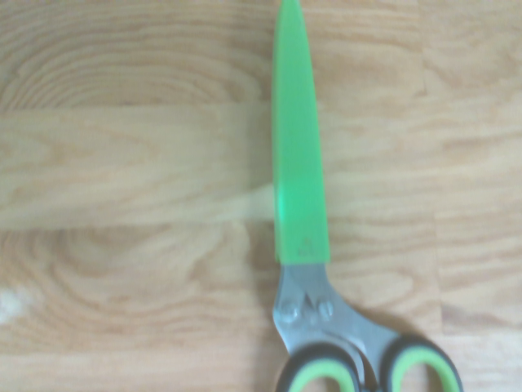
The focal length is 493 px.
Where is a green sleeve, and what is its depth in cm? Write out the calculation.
Location: (301, 179)
Opposite edges: (272, 133), (319, 131)
Apparent size = √((319 - 272)² + (133 - 131)²) = 47 px
True size ≈ 1.8 cm
Distance = focal length · true size / apparent size = 493 · 1.8 / 47 = 18.9 cm
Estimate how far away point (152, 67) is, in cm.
21.5
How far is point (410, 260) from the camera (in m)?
0.210
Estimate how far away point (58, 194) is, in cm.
21.0
